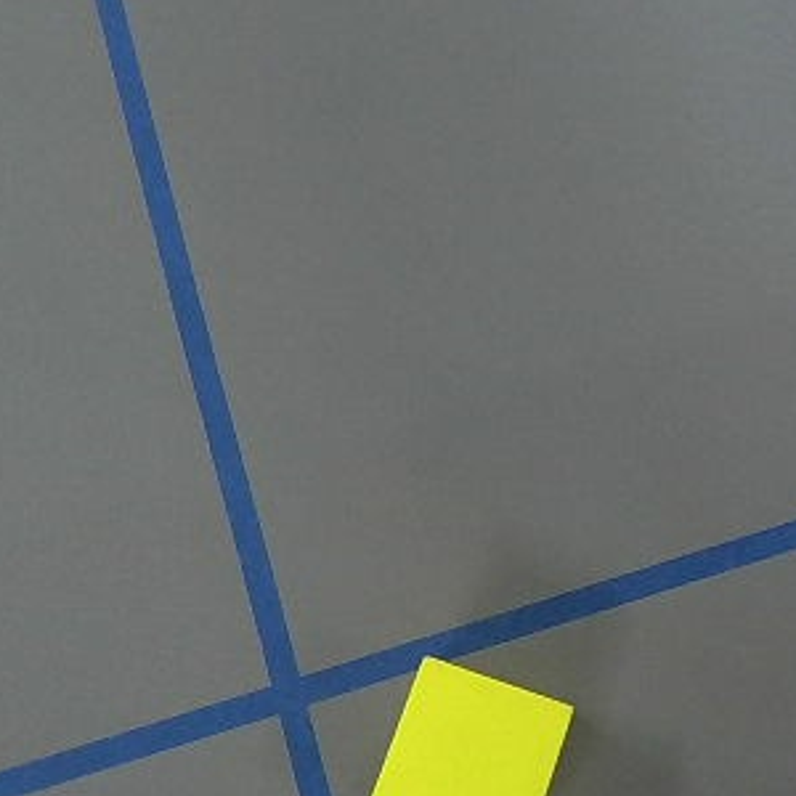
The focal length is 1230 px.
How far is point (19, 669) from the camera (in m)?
0.430
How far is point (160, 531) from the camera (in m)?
0.442
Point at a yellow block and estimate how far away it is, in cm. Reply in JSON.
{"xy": [473, 754], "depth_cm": 38.1}
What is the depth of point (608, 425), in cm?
45.4
